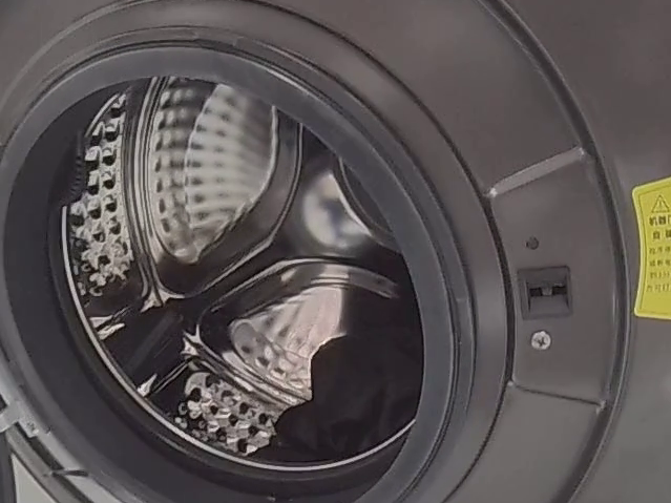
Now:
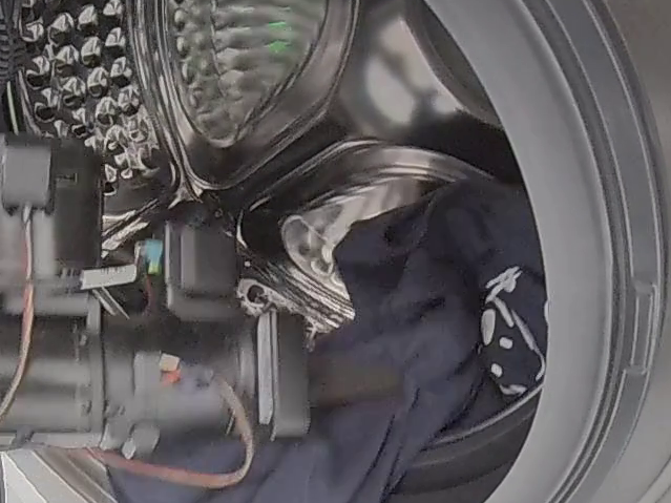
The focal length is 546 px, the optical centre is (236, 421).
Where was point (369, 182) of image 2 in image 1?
[299, 291]
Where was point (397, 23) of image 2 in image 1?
[326, 179]
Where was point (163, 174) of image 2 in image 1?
[137, 285]
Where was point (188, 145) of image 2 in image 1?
[159, 263]
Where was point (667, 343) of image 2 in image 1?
[478, 325]
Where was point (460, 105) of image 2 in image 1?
[371, 234]
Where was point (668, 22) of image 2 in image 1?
[459, 190]
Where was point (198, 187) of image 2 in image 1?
[165, 296]
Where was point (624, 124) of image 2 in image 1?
[444, 231]
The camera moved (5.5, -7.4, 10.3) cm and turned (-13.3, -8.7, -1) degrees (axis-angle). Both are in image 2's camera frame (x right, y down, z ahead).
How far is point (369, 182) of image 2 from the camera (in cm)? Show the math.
Same point in image 1: (299, 291)
Lens distortion: too large to triangulate
Estimated depth ≈ 40.1 cm
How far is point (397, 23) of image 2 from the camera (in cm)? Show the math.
Same point in image 1: (326, 179)
Lens distortion: too large to triangulate
Estimated depth ≈ 30.1 cm
